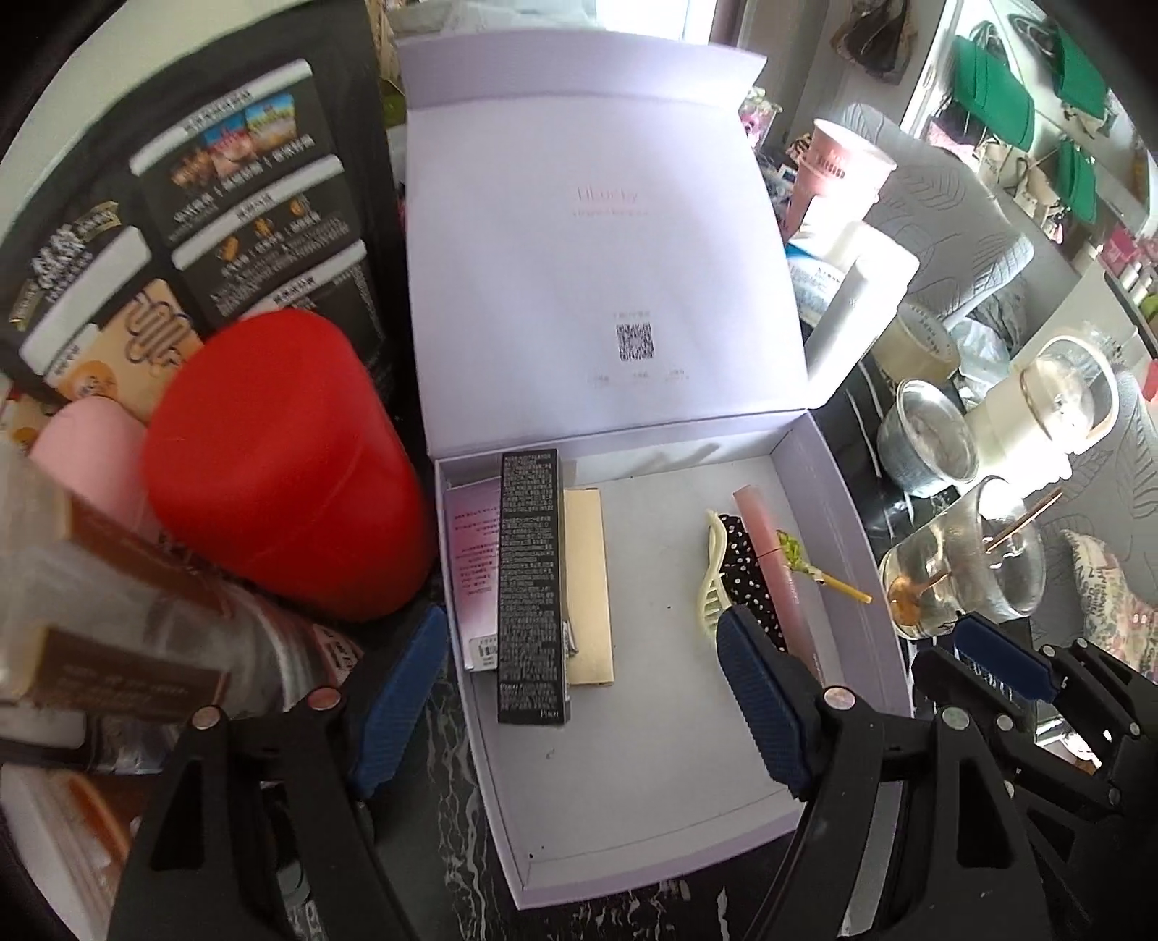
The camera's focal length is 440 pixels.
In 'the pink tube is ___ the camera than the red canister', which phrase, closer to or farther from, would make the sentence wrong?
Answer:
closer to
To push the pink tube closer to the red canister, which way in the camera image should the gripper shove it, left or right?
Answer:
left
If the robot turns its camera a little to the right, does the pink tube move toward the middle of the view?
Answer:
yes
